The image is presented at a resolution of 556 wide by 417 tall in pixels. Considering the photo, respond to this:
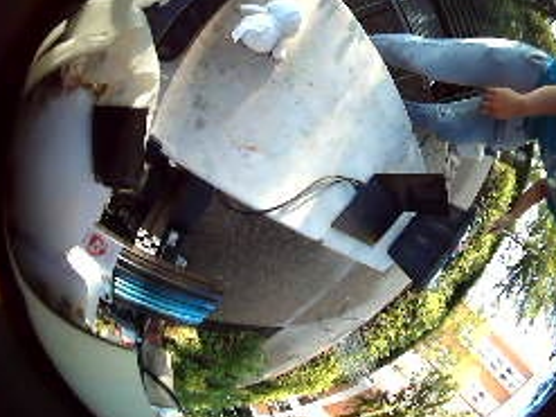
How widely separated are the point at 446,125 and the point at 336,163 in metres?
0.690

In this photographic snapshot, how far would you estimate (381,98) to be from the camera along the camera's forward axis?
0.389 metres

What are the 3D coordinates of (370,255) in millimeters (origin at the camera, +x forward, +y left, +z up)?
(813, -479, -266)

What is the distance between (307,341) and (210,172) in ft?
11.200

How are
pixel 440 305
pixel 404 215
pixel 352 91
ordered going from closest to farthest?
pixel 352 91
pixel 404 215
pixel 440 305

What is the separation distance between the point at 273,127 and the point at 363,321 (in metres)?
4.329

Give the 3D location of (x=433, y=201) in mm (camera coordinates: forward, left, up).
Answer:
(457, -557, 8)

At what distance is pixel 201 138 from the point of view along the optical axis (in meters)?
0.355

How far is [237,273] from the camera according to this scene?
131.8cm

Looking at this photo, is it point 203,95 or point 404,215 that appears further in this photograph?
point 404,215

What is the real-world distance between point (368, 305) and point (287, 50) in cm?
354.4

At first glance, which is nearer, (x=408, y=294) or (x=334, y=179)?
(x=334, y=179)

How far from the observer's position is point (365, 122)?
422 mm

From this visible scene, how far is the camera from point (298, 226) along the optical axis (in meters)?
0.565

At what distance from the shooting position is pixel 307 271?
1527mm

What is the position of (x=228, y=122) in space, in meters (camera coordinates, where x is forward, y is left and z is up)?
(0.349, 0.117, 0.185)

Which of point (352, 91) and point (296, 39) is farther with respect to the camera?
point (352, 91)

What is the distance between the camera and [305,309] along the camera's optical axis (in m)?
1.907

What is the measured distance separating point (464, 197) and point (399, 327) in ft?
10.251

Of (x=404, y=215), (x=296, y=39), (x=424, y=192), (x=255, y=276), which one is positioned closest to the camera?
(x=296, y=39)

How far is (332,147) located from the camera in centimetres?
43.7

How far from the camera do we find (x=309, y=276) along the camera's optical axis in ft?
5.177

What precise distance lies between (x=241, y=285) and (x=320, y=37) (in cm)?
159.0
